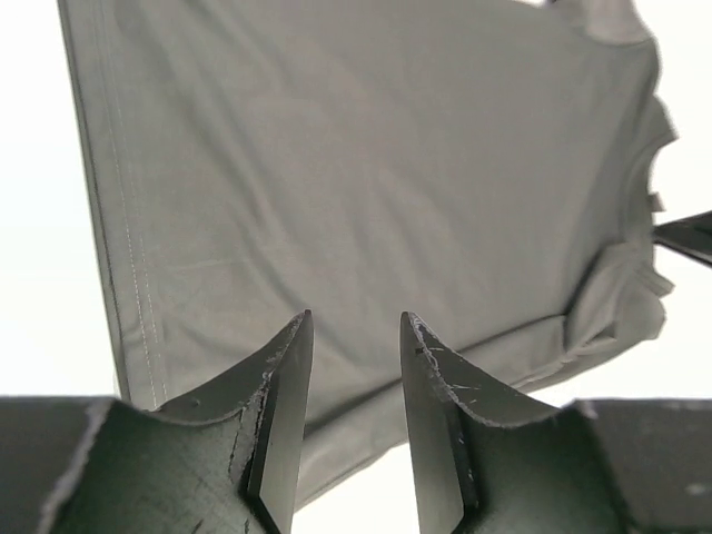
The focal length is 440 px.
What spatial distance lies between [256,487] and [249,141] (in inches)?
10.27

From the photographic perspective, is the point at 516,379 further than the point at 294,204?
Yes

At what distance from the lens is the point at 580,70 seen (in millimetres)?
440

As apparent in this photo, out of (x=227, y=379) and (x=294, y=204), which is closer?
(x=227, y=379)

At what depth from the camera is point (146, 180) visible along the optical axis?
0.266 metres

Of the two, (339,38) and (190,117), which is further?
(339,38)

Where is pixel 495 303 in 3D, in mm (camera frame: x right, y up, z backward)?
(127, -30, -406)

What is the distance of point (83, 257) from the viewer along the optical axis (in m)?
0.254

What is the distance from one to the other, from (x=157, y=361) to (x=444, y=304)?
0.750ft

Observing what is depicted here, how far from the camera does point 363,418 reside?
339 mm

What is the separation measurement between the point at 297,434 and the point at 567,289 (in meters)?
0.413

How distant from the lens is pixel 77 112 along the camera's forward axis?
0.810 ft

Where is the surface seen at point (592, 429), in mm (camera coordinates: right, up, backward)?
(18, -12, -34)

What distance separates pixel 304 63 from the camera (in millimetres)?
307

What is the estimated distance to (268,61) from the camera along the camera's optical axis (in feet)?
0.969

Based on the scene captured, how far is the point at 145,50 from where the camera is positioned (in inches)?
10.25

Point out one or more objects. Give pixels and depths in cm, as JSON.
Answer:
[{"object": "grey t-shirt", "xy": [367, 189], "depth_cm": 33.7}]

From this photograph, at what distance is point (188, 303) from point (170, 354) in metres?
0.034
